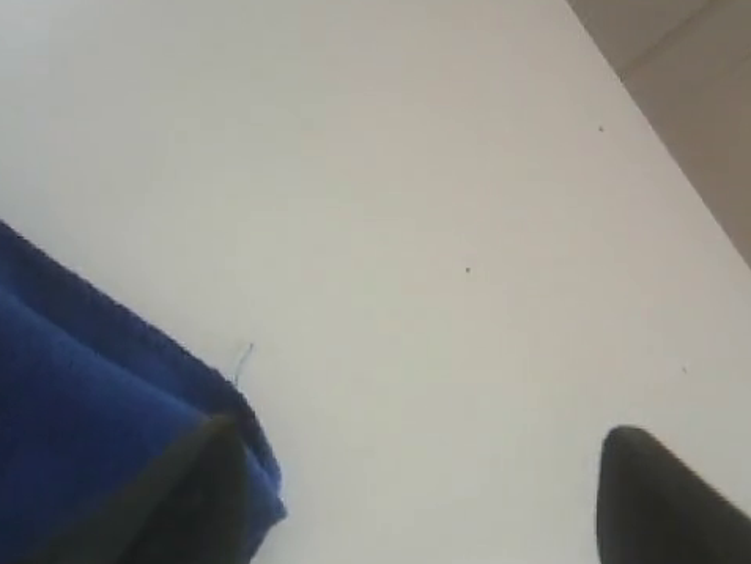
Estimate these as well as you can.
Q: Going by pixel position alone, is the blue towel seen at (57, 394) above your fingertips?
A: Yes.
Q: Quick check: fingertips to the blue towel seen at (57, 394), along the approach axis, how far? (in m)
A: 0.058 meters.
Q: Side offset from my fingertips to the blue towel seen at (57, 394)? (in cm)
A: 8.3 centimeters to the left.
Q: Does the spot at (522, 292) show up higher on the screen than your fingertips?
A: Yes.
